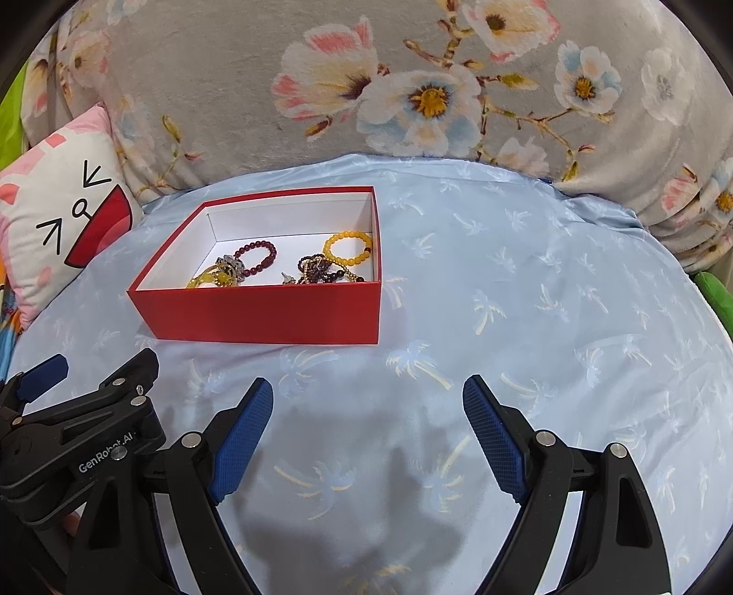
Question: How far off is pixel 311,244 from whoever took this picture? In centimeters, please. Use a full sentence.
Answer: The depth of pixel 311,244 is 33.9 cm.

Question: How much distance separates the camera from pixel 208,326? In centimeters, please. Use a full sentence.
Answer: In this image, the depth of pixel 208,326 is roughly 21.4 cm.

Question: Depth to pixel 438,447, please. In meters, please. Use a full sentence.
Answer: From the viewpoint of this photo, pixel 438,447 is 0.167 m away.

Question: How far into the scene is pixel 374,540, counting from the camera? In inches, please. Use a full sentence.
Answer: In this image, the depth of pixel 374,540 is roughly 4.9 in.

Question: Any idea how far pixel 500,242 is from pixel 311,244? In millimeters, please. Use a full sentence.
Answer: The estimated distance from pixel 311,244 to pixel 500,242 is 246 mm.

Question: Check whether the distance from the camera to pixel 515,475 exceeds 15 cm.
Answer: No.

